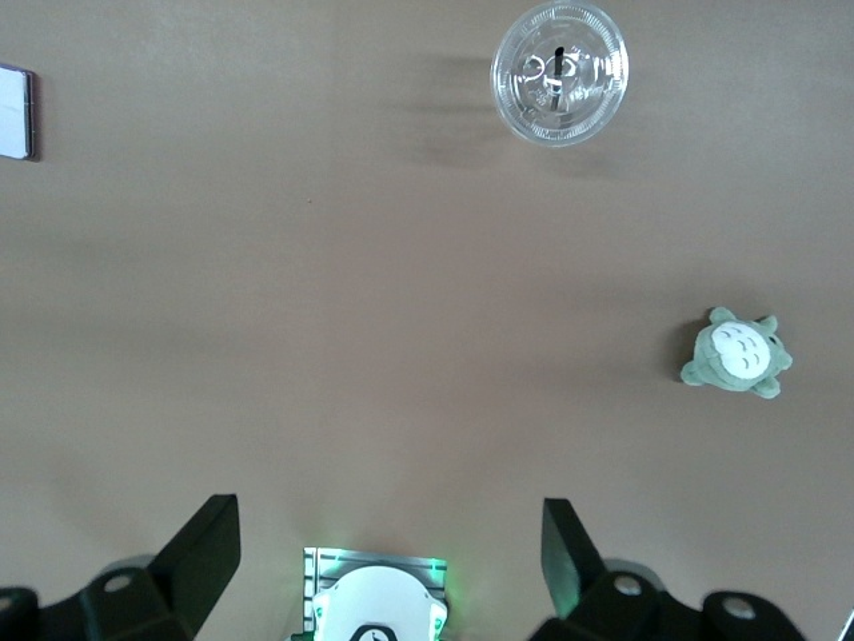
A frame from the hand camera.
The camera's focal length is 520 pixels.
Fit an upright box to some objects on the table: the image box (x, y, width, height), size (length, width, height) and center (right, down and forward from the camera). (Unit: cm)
1. green plush toy: [681, 307, 112, 92]; [9.9, 8.5, 7.4]; [34.2, 3.7, 55.9] cm

